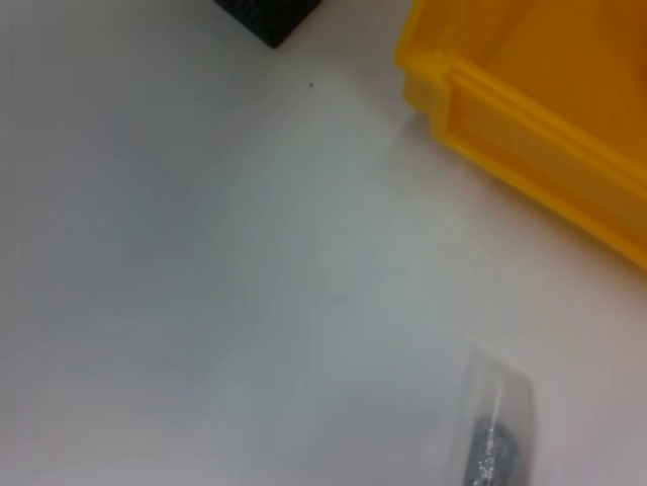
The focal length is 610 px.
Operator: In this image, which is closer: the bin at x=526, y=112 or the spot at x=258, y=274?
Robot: the bin at x=526, y=112
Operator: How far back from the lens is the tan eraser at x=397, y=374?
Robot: The camera can't see the tan eraser from here.
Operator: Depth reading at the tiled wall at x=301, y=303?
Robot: I don't see any tiled wall in this image.
